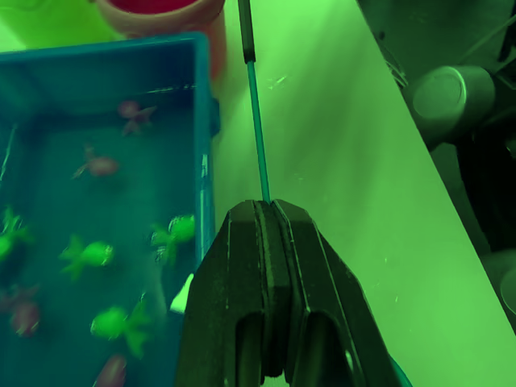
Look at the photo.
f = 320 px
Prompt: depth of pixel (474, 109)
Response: approx. 36.8 cm

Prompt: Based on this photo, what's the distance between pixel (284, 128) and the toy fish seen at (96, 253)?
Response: approx. 20.8 cm

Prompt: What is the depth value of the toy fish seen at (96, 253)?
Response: approx. 22.6 cm

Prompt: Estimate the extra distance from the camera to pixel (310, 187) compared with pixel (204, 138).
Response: approx. 8.3 cm

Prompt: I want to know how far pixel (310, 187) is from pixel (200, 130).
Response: approx. 12.6 cm

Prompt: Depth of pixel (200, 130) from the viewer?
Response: approx. 21.2 cm

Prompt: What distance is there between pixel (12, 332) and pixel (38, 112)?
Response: approx. 18.4 cm

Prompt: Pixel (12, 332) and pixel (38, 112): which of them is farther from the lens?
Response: pixel (38, 112)

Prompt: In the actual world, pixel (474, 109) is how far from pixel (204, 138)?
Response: approx. 34.2 cm

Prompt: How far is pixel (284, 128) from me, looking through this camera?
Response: approx. 32.5 cm

